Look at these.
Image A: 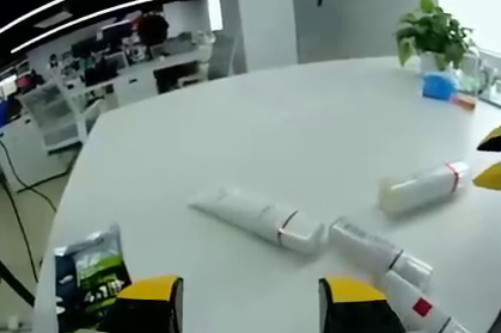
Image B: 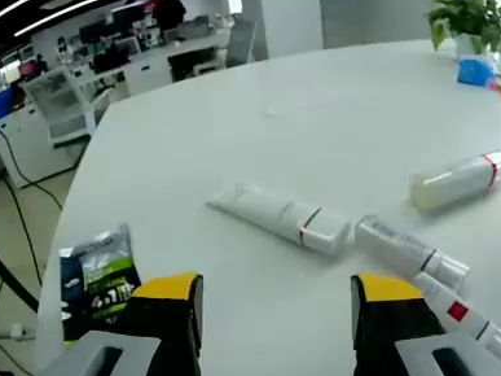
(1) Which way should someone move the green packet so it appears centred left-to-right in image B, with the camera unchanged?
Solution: right
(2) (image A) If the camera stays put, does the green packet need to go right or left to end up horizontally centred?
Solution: right
